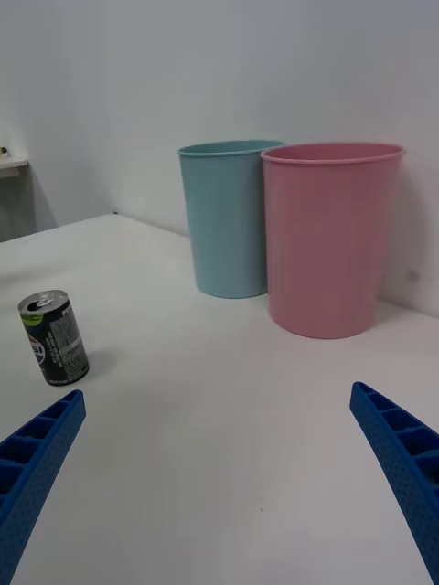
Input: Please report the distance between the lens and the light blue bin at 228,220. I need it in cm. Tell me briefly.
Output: 52 cm.
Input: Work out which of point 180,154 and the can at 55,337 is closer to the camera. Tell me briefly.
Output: The can at 55,337 is in front.
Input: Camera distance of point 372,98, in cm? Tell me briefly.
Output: Roughly 46 cm from the viewpoint.
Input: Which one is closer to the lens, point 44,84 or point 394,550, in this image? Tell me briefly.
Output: Pretty sure it's point 394,550.
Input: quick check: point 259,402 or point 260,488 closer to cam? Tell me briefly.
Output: Point 260,488 is nearer.
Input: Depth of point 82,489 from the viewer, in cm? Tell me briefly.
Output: It's about 30 cm away.
